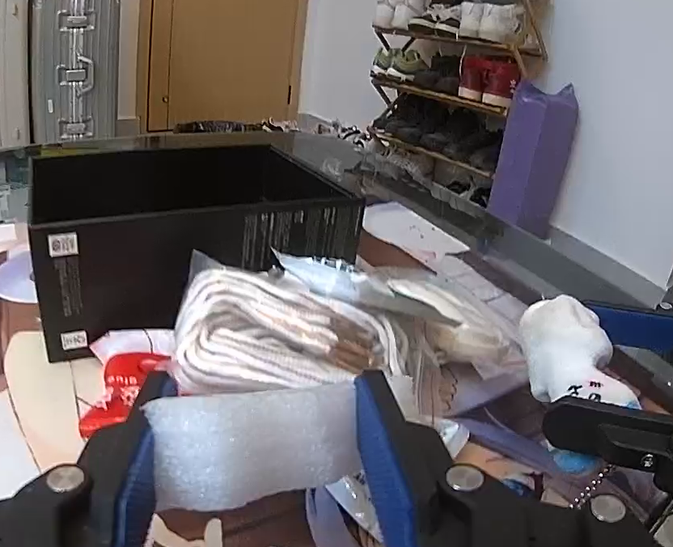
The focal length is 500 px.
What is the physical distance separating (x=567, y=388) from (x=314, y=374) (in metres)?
0.095

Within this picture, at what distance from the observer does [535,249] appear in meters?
0.468

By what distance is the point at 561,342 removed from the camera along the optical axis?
0.186 meters

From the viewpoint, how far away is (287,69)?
2.629 metres

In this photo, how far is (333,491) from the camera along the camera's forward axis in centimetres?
18.0

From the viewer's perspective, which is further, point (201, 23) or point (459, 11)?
point (201, 23)

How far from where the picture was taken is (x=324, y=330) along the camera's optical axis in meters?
0.173

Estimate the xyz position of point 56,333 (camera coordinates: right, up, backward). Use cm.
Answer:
(-13.2, -3.0, -20.8)

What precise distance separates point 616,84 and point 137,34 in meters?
2.065

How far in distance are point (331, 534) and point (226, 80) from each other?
260.5 centimetres

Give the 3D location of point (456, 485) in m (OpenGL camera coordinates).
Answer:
(0.022, -0.036, -0.079)

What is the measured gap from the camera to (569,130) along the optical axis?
1470 millimetres

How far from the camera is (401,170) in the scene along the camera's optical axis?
651mm

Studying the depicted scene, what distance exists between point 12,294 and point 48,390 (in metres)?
0.096

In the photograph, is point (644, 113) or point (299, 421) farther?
point (644, 113)

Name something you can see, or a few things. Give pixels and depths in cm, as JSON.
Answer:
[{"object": "open-topped black box", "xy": [190, 219], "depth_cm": 22.1}]

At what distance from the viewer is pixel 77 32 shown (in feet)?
4.848

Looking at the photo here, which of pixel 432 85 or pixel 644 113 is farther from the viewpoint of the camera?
pixel 432 85
